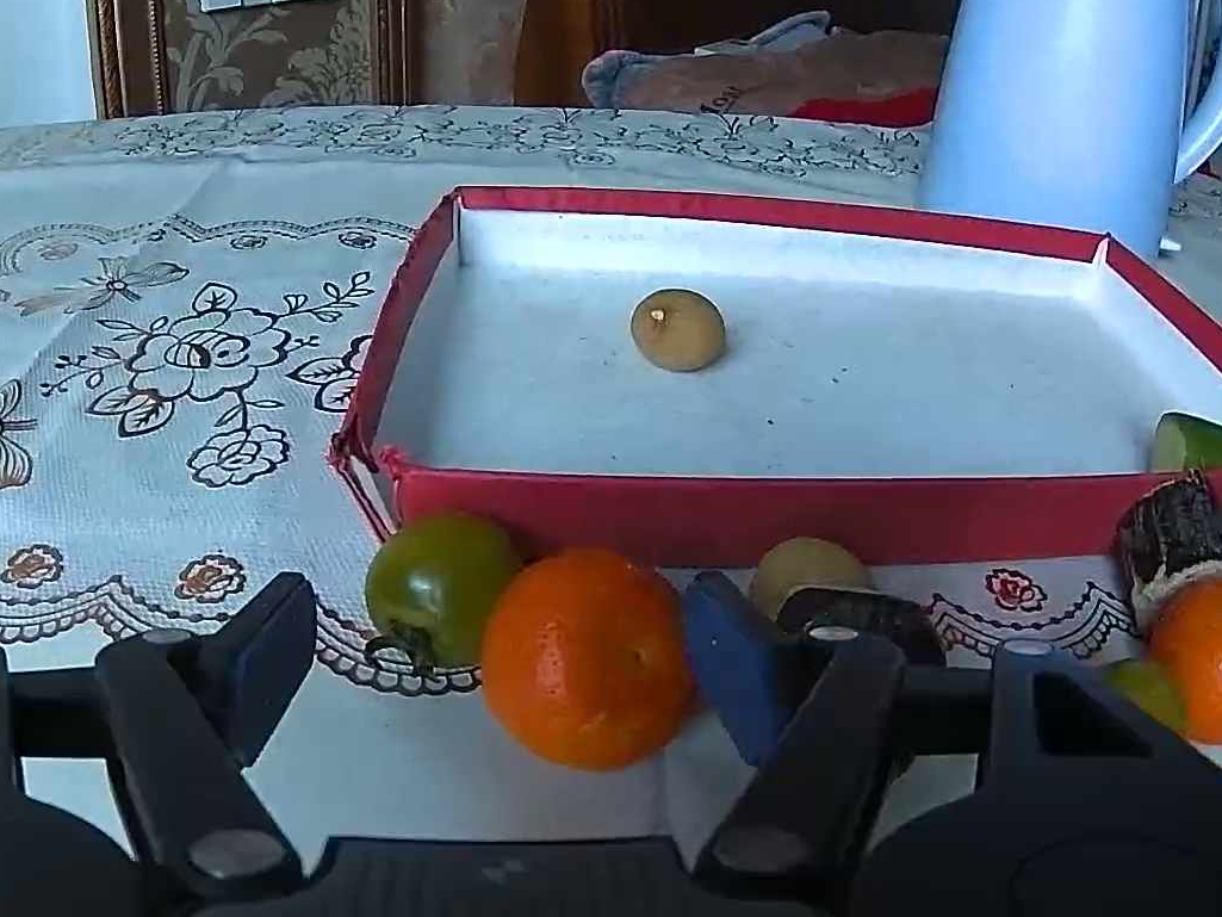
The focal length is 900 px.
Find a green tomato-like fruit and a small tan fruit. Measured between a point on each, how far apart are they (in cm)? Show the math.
Green tomato-like fruit: at (442, 586), depth ≈ 18.0 cm
Small tan fruit: at (678, 332), depth ≈ 29.6 cm
Difference in the image plane ≈ 9.2 cm
Depth difference = 29.6 − 18.0 = 11.6 cm
Straight-line distance = √(difference in the image plane² + depth difference²) = √(9.2² + 11.6²) = 14.8 cm
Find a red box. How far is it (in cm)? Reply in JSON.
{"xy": [750, 508], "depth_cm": 20.3}
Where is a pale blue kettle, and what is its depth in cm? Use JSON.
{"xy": [1096, 49], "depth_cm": 35.4}
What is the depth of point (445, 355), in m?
0.310
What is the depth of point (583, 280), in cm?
36.9
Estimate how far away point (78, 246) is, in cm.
40.9
